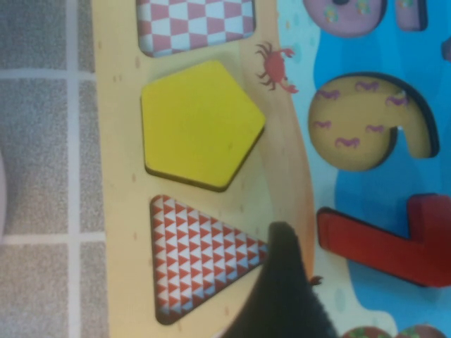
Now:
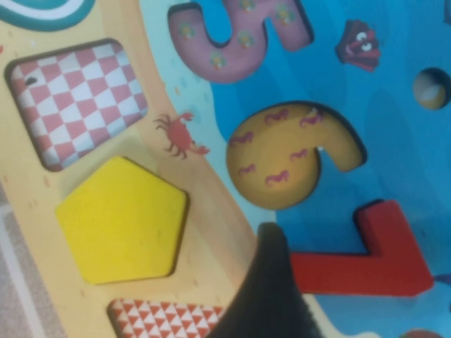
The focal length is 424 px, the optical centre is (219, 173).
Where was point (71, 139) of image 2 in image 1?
[170, 35]
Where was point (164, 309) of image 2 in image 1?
[200, 223]
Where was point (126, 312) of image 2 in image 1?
[164, 213]
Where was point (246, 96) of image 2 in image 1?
[349, 55]
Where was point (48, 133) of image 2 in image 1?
[151, 21]
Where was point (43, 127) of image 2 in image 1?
[148, 14]
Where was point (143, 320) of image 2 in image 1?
[177, 226]
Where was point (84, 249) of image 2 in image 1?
[155, 134]
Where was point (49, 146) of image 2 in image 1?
[148, 33]
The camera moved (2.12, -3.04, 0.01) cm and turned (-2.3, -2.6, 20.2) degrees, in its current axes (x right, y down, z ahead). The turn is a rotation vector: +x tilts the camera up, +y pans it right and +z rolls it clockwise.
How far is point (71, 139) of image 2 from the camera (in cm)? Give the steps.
Same point in image 1: (170, 35)
Lens distortion: small
Corrected for the turn = (170, 35) rotated by (2.3, 2.6, -20.2) degrees = (141, 40)
Parallax in y = 40 - 139 = -99 px
Pixels from centre = 40 - 173 = -133 px
Depth = (focal length · move down - pixels from centre · move ahead) / parallax = (424 · (-3.04) - (-133) · 0.01) / (-99) = (-1288.96 - (-1.33)) / (-99) = -1287.63 / (-99) = 13.0 cm
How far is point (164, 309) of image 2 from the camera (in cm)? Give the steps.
Same point in image 1: (200, 223)
Lens distortion: small
Corrected for the turn = (200, 223) rotated by (2.3, 2.6, -20.2) degrees = (234, 206)
Parallax in y = 206 - 309 = -103 px
Pixels from centre = 206 - 173 = 33 px
Depth = (focal length · move down - pixels from centre · move ahead) / parallax = (424 · (-3.04) - 33 · 0.01) / (-103) = (-1288.96 - 0.33) / (-103) = -1289.29 / (-103) = 12.5 cm
